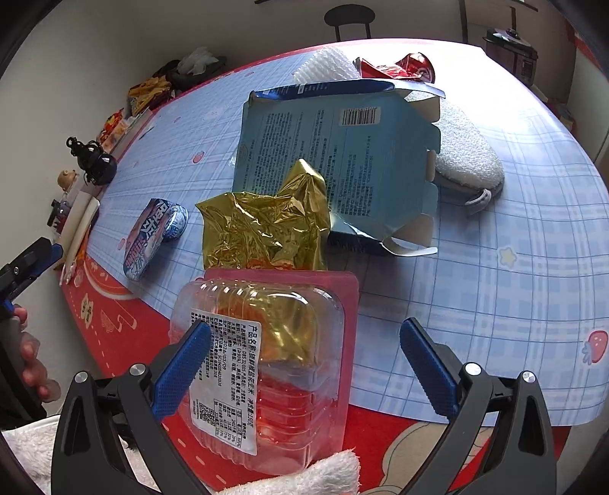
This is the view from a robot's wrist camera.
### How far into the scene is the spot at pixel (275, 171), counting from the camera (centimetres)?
17.8 cm

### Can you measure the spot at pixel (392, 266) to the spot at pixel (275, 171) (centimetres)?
11.6 cm

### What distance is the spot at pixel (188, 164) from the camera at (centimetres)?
33.6 cm

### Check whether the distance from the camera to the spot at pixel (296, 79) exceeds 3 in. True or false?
True

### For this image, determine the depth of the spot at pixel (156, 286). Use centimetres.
24.6 cm

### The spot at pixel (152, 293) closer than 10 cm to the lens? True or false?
False

